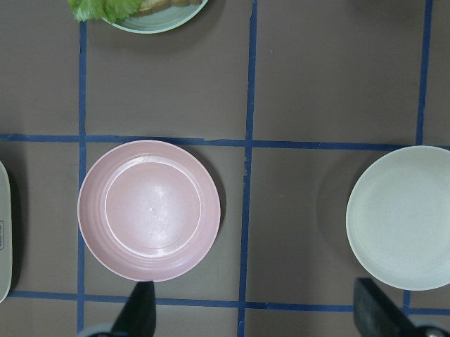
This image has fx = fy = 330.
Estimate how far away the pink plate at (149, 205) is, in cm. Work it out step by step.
Actual span ≈ 20.1 cm
Edge pixels: (78, 210), (219, 210)
Span in the image = 219 − 78 = 141 px
Distance = focal length × actual span ÷ span in the image = 330 × 20.1 ÷ 141 = 47.0 cm
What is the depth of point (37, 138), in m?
0.483
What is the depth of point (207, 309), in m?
0.493
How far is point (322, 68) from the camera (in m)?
0.466
